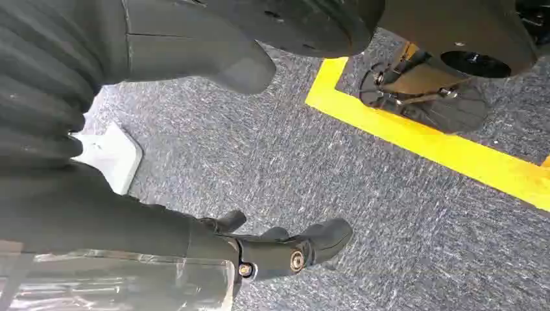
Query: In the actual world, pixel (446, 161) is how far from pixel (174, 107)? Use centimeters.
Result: 88.5 centimeters.
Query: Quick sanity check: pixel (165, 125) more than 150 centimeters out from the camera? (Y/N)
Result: N.
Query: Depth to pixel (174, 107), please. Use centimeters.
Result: 104.1 centimeters.
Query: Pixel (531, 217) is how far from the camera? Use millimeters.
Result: 501 millimeters.
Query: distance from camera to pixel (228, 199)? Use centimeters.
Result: 87.0 centimeters.
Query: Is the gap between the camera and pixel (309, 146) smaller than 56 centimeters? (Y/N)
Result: N.
